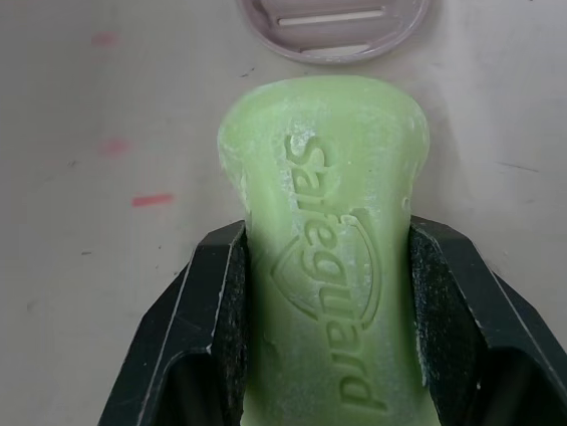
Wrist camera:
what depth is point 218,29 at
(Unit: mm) 115 mm
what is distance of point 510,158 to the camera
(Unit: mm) 106 mm
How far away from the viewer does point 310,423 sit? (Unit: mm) 73 mm
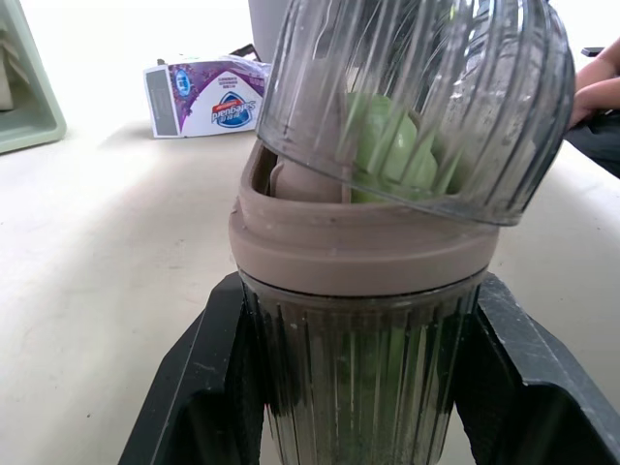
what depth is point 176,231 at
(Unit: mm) 201 mm
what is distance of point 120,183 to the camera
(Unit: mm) 256 mm
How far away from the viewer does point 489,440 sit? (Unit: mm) 64 mm
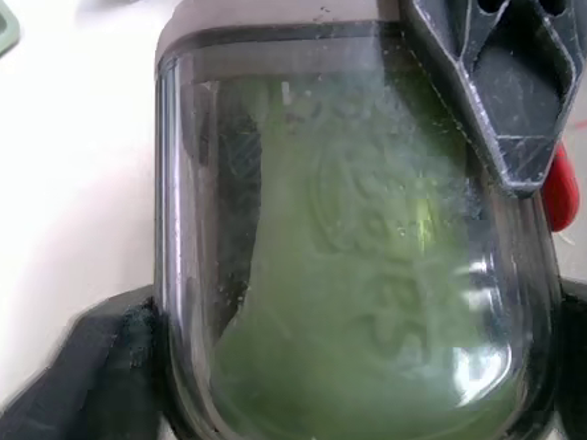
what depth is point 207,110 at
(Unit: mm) 84 mm
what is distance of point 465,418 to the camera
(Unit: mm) 72 mm
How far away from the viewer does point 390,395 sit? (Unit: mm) 72 mm
